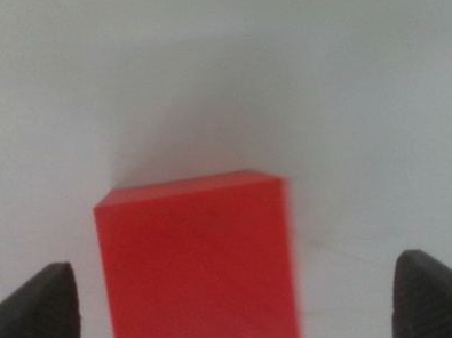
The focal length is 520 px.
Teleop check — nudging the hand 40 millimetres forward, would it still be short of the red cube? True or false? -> False
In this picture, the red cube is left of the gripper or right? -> It's left for the red cube.
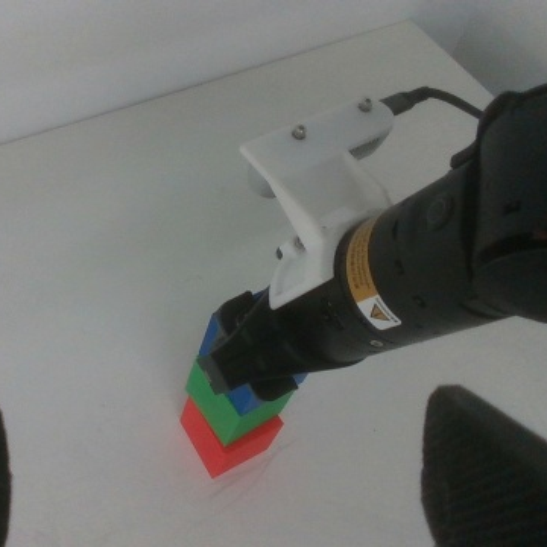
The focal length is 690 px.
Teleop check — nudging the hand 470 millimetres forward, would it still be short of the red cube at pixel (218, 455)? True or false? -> False
